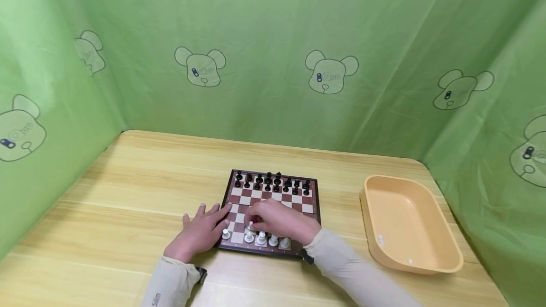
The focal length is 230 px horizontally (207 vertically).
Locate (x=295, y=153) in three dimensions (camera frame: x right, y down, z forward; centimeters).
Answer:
(7.2, -0.2, 76.0)

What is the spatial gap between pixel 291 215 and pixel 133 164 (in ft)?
1.639

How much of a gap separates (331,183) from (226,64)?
0.452m

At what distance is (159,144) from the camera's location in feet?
2.308

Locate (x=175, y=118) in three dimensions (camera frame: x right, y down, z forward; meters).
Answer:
(-0.309, -0.125, 0.703)

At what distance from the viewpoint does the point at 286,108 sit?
0.659 metres

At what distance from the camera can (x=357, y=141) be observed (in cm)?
74.8

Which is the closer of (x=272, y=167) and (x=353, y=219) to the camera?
(x=353, y=219)

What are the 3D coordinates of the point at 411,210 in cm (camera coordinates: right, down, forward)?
(35.0, 15.9, 61.5)

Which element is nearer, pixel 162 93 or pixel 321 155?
pixel 162 93

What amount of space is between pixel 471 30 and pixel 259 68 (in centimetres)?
44.4

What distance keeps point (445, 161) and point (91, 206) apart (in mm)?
956

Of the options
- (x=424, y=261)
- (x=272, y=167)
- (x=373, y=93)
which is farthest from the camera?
(x=272, y=167)

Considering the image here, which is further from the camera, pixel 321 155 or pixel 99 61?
pixel 321 155

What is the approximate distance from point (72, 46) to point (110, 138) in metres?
0.301

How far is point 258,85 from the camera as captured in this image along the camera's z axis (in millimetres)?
606

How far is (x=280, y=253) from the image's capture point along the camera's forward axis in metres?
0.493

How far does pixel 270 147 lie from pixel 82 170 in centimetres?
54.4

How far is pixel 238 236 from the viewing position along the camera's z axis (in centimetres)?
50.0

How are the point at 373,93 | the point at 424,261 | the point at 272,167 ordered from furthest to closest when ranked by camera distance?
the point at 272,167 → the point at 373,93 → the point at 424,261

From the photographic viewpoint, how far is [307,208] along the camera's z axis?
575mm

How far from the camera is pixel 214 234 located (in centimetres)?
45.2

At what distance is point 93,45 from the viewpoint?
1.757 feet
